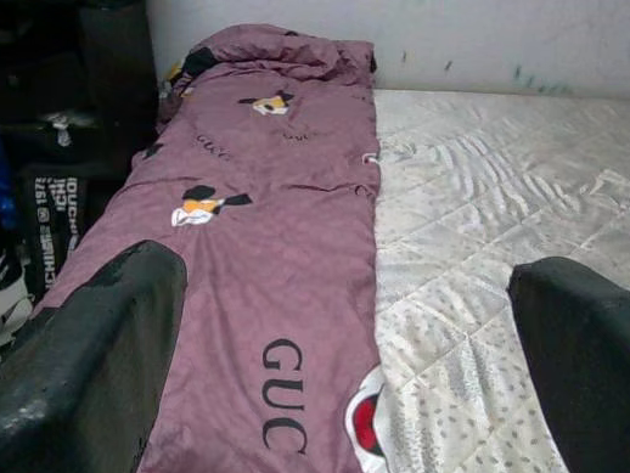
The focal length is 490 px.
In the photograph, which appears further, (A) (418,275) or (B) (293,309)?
(A) (418,275)

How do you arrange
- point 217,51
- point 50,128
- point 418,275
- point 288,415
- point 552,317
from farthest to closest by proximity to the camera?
point 217,51, point 50,128, point 418,275, point 288,415, point 552,317

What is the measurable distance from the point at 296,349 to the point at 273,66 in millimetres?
915

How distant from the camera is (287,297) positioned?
0.60 metres

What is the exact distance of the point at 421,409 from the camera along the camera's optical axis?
511 mm

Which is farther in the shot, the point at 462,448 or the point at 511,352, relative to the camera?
the point at 511,352

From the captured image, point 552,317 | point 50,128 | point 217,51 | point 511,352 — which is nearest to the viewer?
point 552,317

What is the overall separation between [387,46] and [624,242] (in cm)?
79.3

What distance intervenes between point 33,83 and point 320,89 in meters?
0.62

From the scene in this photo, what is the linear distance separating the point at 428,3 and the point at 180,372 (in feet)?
3.69

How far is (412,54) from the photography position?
52.08 inches

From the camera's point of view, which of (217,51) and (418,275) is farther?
(217,51)

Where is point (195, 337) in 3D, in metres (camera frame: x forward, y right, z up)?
(0.547, -0.133, -0.112)

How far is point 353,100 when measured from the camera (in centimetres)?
116.7

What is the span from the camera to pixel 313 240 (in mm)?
702

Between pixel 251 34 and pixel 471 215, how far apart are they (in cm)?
76.2

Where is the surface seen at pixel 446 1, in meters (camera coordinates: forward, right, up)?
(1.257, 0.327, 0.582)

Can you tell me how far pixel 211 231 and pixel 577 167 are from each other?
0.72 metres

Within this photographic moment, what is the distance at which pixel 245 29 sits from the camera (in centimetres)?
126.9

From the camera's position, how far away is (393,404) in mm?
513

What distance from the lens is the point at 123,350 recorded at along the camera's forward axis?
68 millimetres

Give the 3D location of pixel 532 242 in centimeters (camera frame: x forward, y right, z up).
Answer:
(76.7, 33.1, -1.0)

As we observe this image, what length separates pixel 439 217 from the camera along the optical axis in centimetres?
82.0
